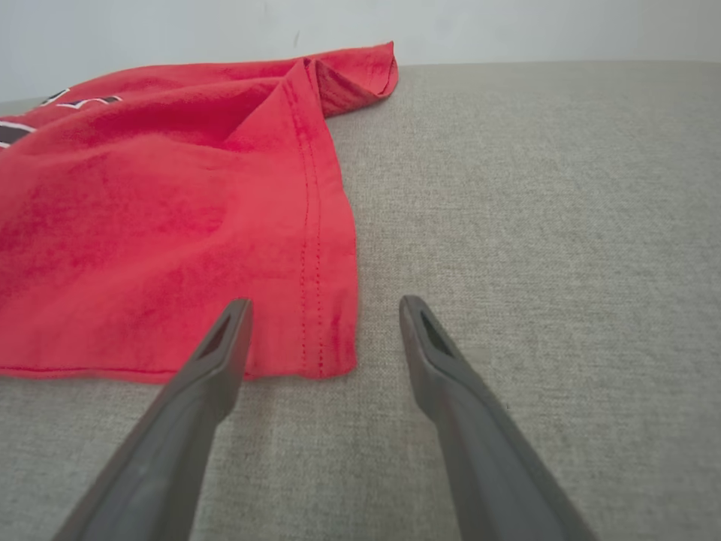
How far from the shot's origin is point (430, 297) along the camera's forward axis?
0.443 feet

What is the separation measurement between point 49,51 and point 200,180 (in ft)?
1.911

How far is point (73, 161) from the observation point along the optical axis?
152 millimetres

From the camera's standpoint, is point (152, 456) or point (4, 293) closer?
point (152, 456)

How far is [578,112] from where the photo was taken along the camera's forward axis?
0.762 ft

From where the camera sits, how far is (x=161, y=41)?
0.502m

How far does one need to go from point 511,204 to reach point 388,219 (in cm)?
5.4

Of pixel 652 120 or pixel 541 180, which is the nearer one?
pixel 541 180

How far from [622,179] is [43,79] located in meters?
0.741

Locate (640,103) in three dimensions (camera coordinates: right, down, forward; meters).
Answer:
(0.175, -0.104, 0.240)

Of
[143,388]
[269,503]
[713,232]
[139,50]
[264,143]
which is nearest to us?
[269,503]

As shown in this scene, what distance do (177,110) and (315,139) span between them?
7.6 centimetres

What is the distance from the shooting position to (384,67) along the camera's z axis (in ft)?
0.943

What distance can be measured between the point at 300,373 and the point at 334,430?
21 millimetres

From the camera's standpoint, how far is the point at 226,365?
0.084 m

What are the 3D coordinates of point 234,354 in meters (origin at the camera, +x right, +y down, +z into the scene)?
(-0.031, 0.021, 0.089)

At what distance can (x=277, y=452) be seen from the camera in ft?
0.333

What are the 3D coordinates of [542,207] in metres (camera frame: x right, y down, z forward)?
(0.079, -0.027, 0.165)

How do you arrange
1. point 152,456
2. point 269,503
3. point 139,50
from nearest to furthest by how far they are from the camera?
point 152,456 → point 269,503 → point 139,50

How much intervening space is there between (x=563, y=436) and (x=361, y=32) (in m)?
0.521

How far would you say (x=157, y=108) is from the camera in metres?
0.191

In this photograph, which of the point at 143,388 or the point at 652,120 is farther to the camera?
the point at 652,120

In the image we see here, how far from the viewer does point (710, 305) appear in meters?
0.127
